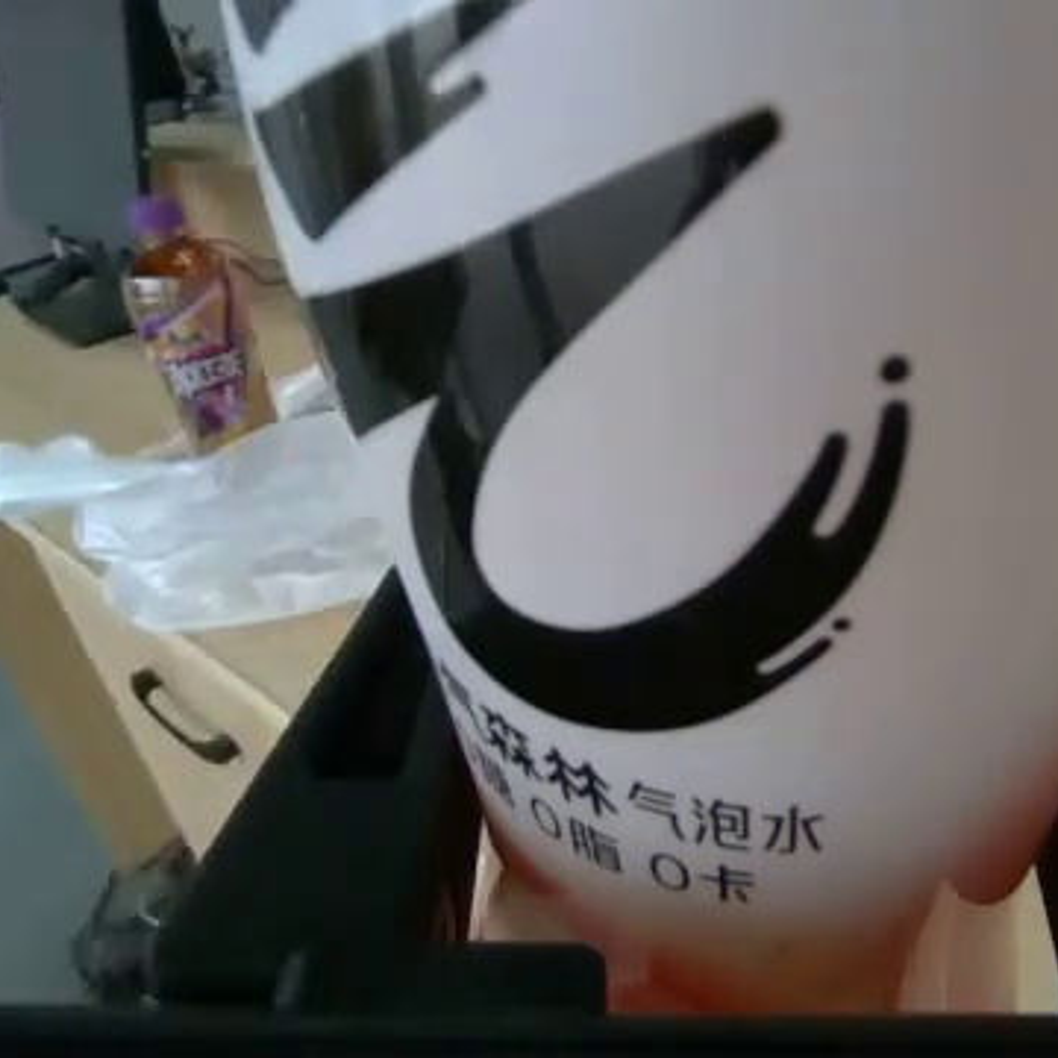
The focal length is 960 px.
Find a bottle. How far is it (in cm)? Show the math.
Location: (183, 292)
Edge pixels: (146, 338), (240, 295)
Apparent span = √((240 - 146)² + (338 - 295)²) = 103 px
Real span ≈ 5.9 cm
Distance = focal length × real span / apparent span = 960 × 5.9 / 103 = 55.0 cm
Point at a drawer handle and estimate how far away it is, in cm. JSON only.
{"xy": [221, 753], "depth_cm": 58.5}
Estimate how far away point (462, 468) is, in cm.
5.9
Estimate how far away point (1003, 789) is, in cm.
7.3
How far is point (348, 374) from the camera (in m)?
0.061
